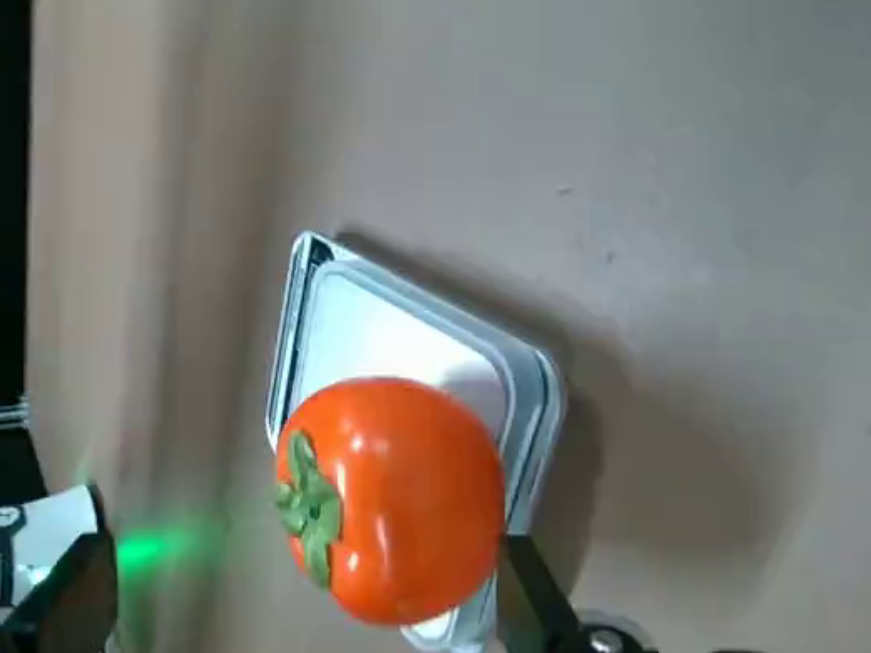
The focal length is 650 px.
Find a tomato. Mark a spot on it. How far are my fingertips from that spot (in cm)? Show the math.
Where the fingertips would meet: at (311, 540), depth ≈ 15.6 cm
Tomato: at (390, 481), depth ≈ 19.9 cm
Ahead = object depth − fingertip depth = 19.9 − 15.6 = 4.3 cm
Right of the fingertips ≈ 2.2 cm
Down from the fingertips ≈ -0.3 cm
Straight-line distance = √(ahead² + right² + down²) = √(4.3² + 2.2² + (-0.3)²) = 4.8 cm
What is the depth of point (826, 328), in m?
0.18
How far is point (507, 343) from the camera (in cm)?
24.4
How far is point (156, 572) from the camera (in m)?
0.70
